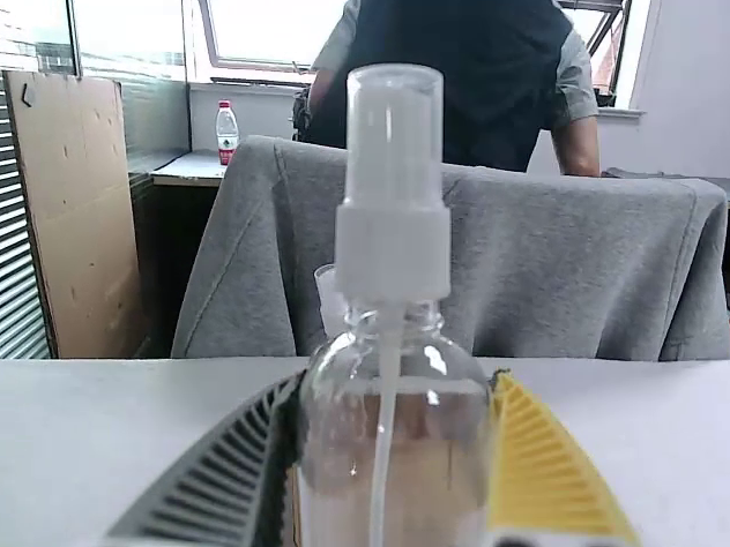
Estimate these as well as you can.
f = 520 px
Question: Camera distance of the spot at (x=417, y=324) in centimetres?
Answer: 10.0 cm

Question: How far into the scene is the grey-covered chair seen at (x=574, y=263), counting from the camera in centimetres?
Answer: 49.5 cm

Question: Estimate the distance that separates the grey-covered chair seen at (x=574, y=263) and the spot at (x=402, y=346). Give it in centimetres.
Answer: 43.9 cm

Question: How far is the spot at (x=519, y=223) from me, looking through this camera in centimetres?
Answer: 47.0 cm

